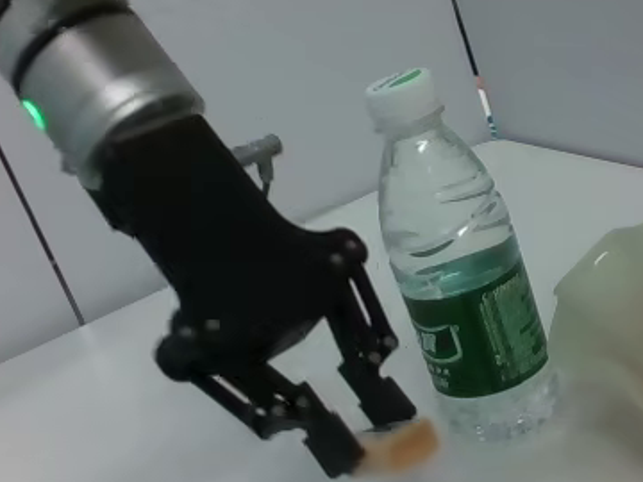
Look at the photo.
Input: Does the upright bottle located at x=461, y=270 come after or before the image centre in a right-to-left scan?
(A) after
(B) before
Output: B
Input: Which of the upright bottle located at x=461, y=270 or the eraser would a wiper moving downward from the image's top border reach sooner?
(A) the upright bottle
(B) the eraser
Output: A
Input: If you convert top-origin pixel y to y-up coordinates using y' = height - y, which has the larger y', the upright bottle located at x=461, y=270 or the eraser?
(A) the upright bottle
(B) the eraser
Output: A
